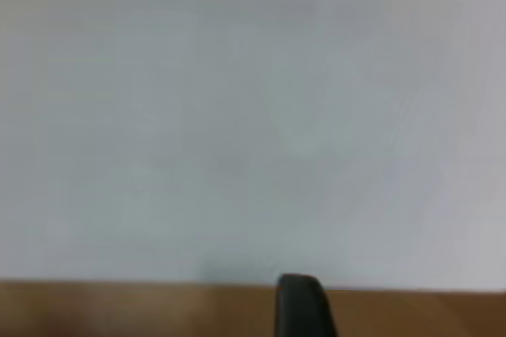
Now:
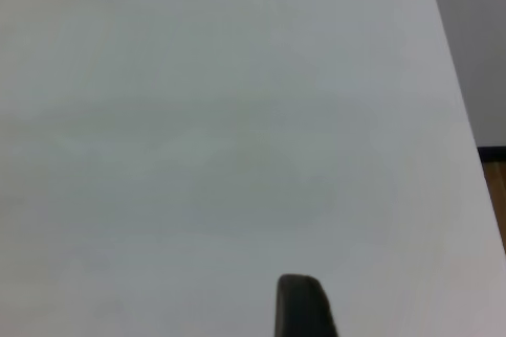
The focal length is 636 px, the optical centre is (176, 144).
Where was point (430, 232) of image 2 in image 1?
[473, 104]
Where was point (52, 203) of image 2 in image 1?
[50, 49]
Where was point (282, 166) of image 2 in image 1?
[317, 18]
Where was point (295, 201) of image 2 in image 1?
[328, 61]
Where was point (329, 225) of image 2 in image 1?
[362, 91]
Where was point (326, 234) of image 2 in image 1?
[357, 102]
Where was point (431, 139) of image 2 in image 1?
out of view
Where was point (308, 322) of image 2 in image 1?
on the gripper
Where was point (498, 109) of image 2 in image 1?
out of view
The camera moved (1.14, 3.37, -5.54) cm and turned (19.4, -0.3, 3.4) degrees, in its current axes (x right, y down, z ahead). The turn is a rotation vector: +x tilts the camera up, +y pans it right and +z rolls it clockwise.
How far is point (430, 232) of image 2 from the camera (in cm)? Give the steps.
Same point in image 1: (473, 104)
Lens distortion: small
Corrected for the turn = (473, 104) rotated by (-19.4, 0.3, -3.4) degrees = (490, 305)
Shift in y = 305 - 232 = 73 px
Pixels from centre = 305 - 144 = 161 px
Depth = (focal length · move down - pixels from centre · move ahead) / shift = (636 · 3.37 - 161 · (-5.54)) / 73 = (2143.32 - (-891.94)) / 73 = 3035.26 / 73 = 41.6 cm
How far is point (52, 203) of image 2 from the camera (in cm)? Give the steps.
Same point in image 1: (50, 49)
Lens distortion: small
Corrected for the turn = (50, 49) rotated by (-19.4, 0.3, -3.4) degrees = (53, 274)
Shift in y = 274 - 203 = 71 px
Pixels from centre = 274 - 144 = 130 px
Depth = (focal length · move down - pixels from centre · move ahead) / shift = (636 · 3.37 - 130 · (-5.54)) / 71 = (2143.32 - (-720.2)) / 71 = 2863.52 / 71 = 40.3 cm
